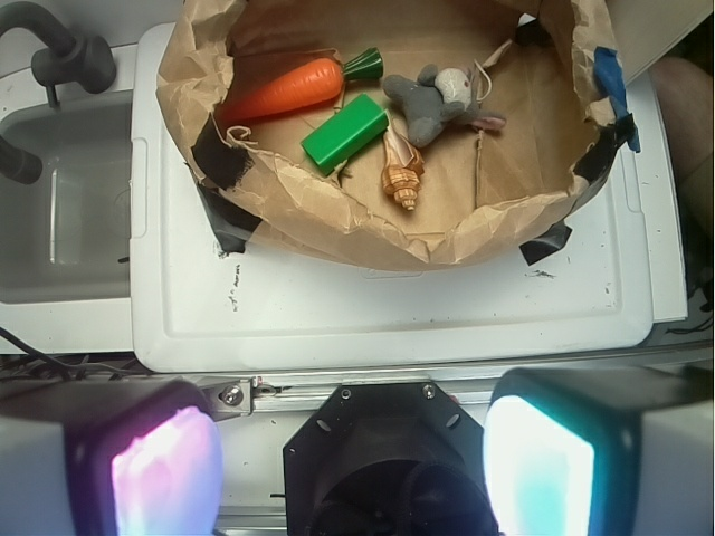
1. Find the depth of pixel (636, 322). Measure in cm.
27.2 cm
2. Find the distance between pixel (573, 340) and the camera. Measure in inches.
10.7 in
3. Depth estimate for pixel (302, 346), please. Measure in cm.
27.8 cm
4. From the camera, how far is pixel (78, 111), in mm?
308 mm
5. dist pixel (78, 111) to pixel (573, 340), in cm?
45.5 cm
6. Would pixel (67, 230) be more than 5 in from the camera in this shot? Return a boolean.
True
